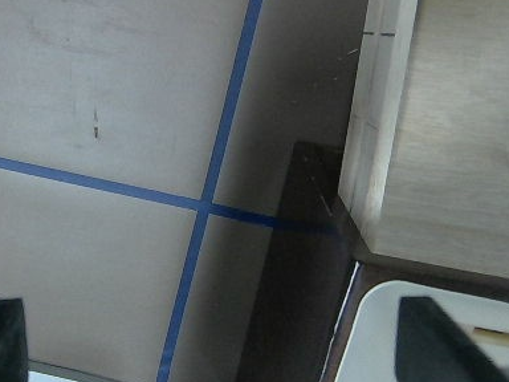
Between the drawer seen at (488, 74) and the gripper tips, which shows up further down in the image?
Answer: the gripper tips
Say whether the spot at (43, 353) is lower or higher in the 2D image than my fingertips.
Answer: lower
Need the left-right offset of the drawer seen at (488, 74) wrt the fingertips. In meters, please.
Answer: 0.17 metres right
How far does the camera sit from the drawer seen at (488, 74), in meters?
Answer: 0.35 metres
